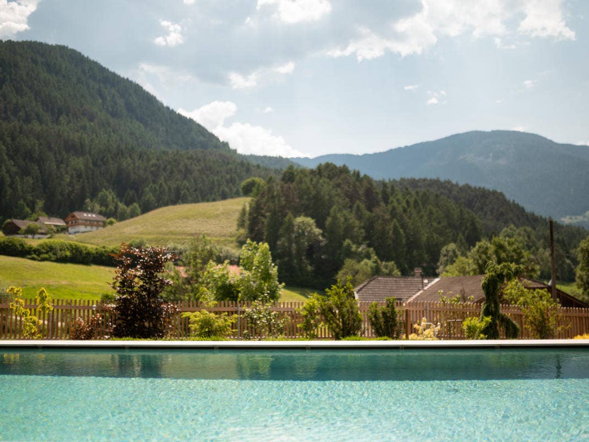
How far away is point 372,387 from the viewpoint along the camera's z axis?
902 centimetres

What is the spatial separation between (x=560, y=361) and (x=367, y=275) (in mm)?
61355

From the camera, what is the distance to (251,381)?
30.8 ft

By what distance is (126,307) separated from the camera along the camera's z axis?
1511 centimetres

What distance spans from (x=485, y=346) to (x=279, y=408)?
717cm

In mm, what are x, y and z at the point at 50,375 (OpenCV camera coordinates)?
(-4621, 2923, 9634)

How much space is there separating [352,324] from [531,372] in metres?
5.89

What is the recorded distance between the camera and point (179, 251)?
65.5 m

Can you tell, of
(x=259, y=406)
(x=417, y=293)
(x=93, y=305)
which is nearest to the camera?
(x=259, y=406)

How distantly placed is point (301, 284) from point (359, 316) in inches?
2385

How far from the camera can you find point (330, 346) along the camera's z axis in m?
12.5

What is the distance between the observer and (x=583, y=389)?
8.85 meters

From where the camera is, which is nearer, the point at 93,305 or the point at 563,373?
the point at 563,373

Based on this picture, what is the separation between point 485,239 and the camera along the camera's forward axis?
255 ft

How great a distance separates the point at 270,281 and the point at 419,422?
12843 mm

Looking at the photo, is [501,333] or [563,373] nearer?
[563,373]

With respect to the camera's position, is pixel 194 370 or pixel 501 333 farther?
pixel 501 333

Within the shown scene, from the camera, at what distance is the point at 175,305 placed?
15664mm

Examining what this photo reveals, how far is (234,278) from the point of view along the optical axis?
19400 millimetres

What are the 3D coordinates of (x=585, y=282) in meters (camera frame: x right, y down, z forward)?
(32.24, 6.81, 55.67)

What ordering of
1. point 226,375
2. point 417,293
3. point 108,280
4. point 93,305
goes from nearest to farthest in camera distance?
1. point 226,375
2. point 93,305
3. point 417,293
4. point 108,280

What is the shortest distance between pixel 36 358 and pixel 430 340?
32.0 feet

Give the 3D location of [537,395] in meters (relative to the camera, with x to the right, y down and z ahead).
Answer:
(4.03, 2.90, 8.36)
